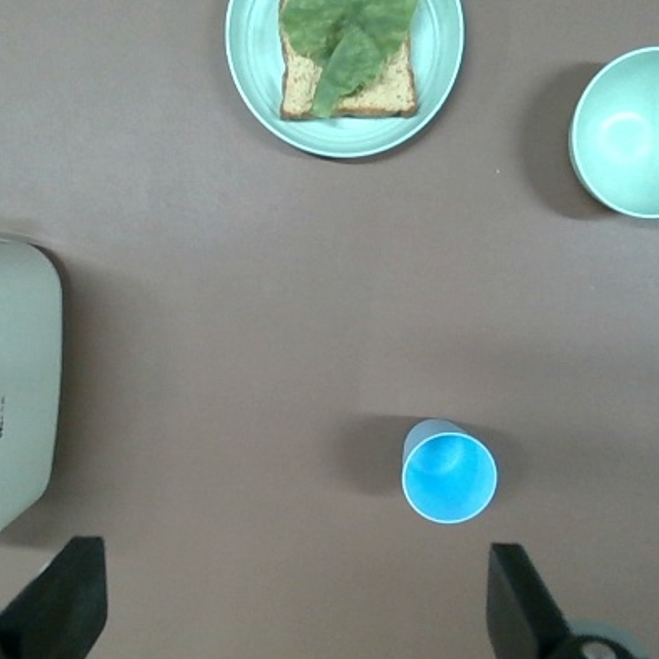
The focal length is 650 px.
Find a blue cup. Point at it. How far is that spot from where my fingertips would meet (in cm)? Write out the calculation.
Where the fingertips would meet: at (298, 578), depth ≈ 16.4 cm
Blue cup: at (451, 472), depth ≈ 58.9 cm
Ahead = object depth - fingertip depth = 58.9 - 16.4 = 42.5 cm
Right of the fingertips ≈ 11.3 cm
Down from the fingertips ≈ 6.4 cm
Straight-line distance = sqrt(ahead^2 + right^2 + down^2) = sqrt(42.5^2 + 11.3^2 + 6.4^2) = 44.4 cm
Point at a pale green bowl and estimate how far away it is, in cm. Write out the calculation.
Position in the image: (656, 123)
Opposite edges: (654, 47), (654, 217)
Apparent size = 217 - 47 = 170 px
Actual size ≈ 13.6 cm
Depth = focal length * actual size / apparent size = 650 * 13.6 / 170 = 52.0 cm
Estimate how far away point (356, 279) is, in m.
0.59
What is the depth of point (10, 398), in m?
0.49
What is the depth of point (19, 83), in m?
0.57
